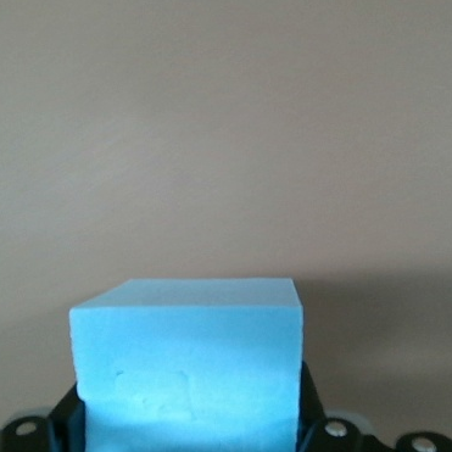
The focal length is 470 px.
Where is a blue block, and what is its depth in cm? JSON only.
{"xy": [188, 364], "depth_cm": 12.3}
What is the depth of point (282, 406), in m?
0.12
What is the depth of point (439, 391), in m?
0.21
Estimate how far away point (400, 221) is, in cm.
21.1
